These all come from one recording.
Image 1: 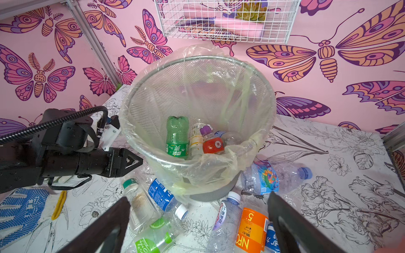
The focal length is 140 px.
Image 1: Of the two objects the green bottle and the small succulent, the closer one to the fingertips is the green bottle.
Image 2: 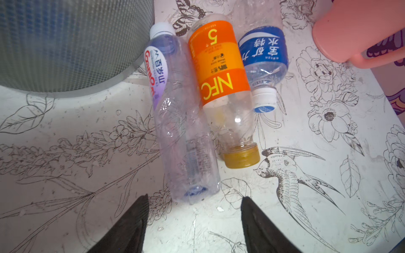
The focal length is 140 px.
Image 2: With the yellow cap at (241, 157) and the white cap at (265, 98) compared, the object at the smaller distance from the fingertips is the yellow cap.
